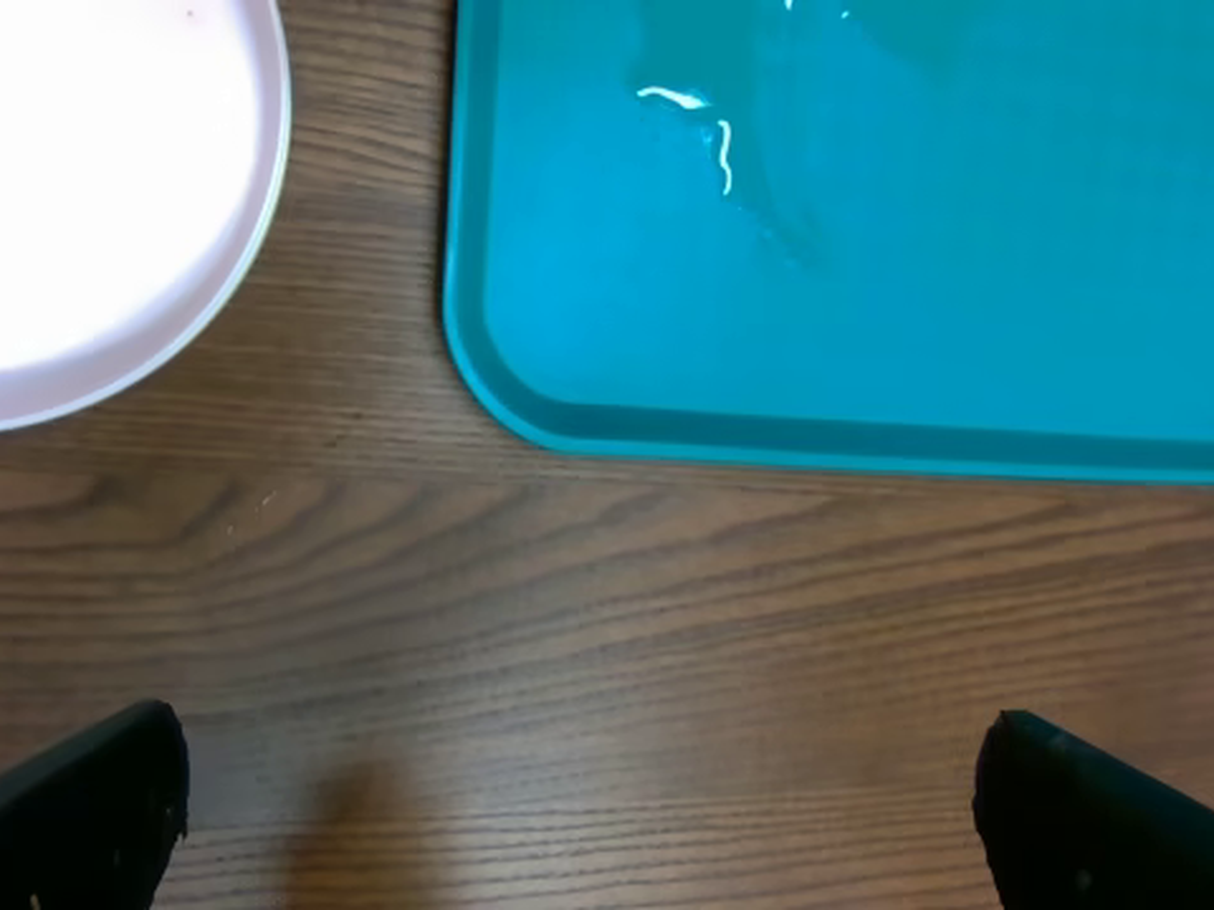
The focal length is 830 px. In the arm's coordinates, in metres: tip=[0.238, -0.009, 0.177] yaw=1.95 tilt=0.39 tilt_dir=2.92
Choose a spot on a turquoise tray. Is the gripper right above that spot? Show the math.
Turquoise tray: at (873, 236)
Going straight down, the gripper lands at: (451, 482)
Offset right in the image ≈ 0.151 m
Offset up in the image ≈ 0.086 m
Image right, in the arm's axes = (cos(yaw), sin(yaw)) = (cos(1.95), sin(1.95)) = (-0.370, 0.929)
Image up, in the arm's axes = (-sin(yaw), cos(yaw)) = (-0.929, -0.370)
Move = offset right · image right + offset up · image up = 0.151 · (-0.370, 0.929) + 0.086 · (-0.929, -0.370) = (-0.136, 0.108) m
Goal = tip + move = (0.238, -0.009) + (-0.136, 0.108) = (0.102, 0.099) m
Length of the move = √((-0.136)² + 0.108²) = 0.174 m
Lined up (within 0.02 m)? 0.174 ≥ 0.02, so no
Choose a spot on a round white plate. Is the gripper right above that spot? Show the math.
Round white plate: at (31, 147)
Going straight down, the gripper lands at: (451, 482)
Offset right in the image ≈ -0.117 m
Offset up in the image ≈ 0.099 m
Image right, in the arm's axes = (cos(yaw), sin(yaw)) = (cos(1.95), sin(1.95)) = (-0.370, 0.929)
Image up, in the arm's axes = (-sin(yaw), cos(yaw)) = (-0.929, -0.370)
Move = offset right · image right + offset up · image up = -0.117 · (-0.370, 0.929) + 0.099 · (-0.929, -0.370) = (-0.049, -0.145) m
Goal = tip + move = (0.238, -0.009) + (-0.049, -0.145) = (0.189, -0.154) m
Length of the move = √((-0.049)² + (-0.145)²) = 0.153 m
Lined up (within 0.02 m)? 0.153 ≥ 0.02, so no
